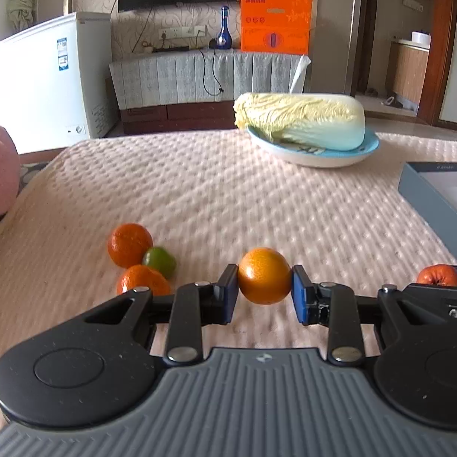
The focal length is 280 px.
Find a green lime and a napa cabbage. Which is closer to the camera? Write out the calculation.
Green lime: at (160, 261), depth: about 19.9 cm
Napa cabbage: at (299, 120), depth: about 38.0 cm
Depths: 19.9 < 38.0
Answer: green lime
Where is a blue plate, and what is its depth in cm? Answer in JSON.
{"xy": [314, 156], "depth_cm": 33.7}
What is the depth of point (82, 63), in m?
1.18
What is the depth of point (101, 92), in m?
1.48
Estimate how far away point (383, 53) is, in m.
2.96
